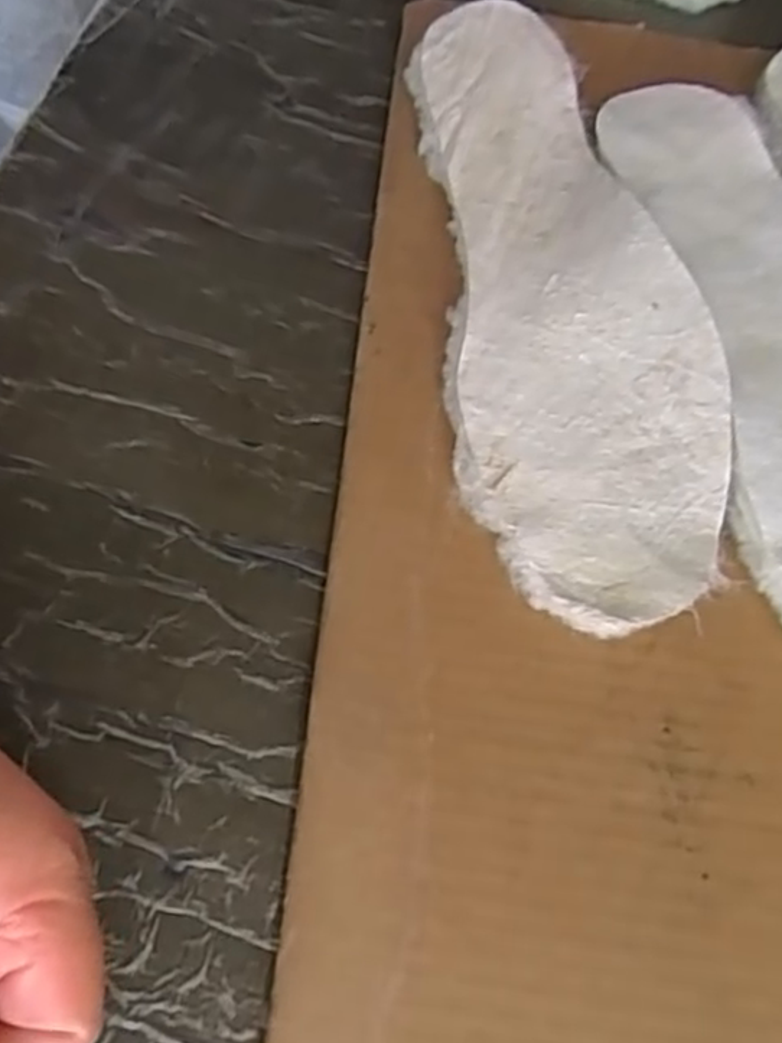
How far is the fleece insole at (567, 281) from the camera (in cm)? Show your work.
Opposite edges: (515, 1), (606, 639)
Real span: about 25.1 cm
Span in pixels = sqrt((606 - 515)^2 + (639 - 1)^2) = 644 px
Focal length: about 900 px
Distance from the camera = focal length * real span / span in pixels = 900 * 25.1 / 644 = 35.1 cm
